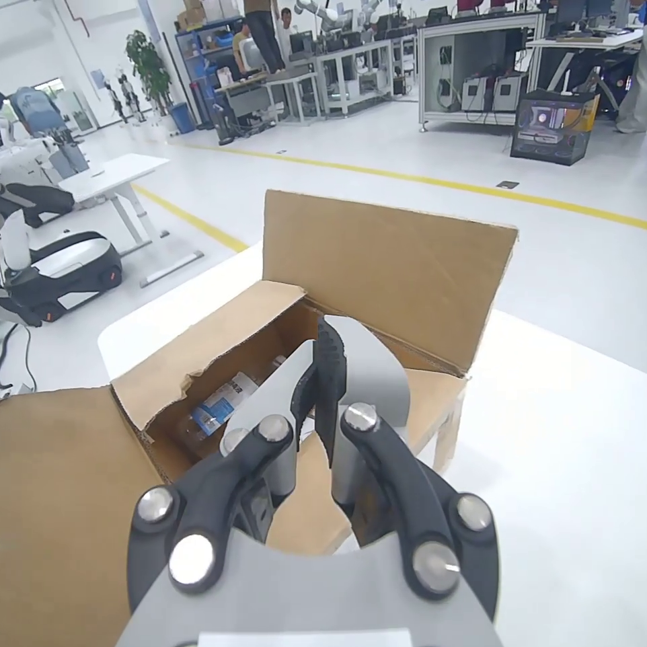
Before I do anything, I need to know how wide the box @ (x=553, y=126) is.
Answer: 1.7 ft
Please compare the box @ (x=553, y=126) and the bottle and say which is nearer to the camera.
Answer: the bottle
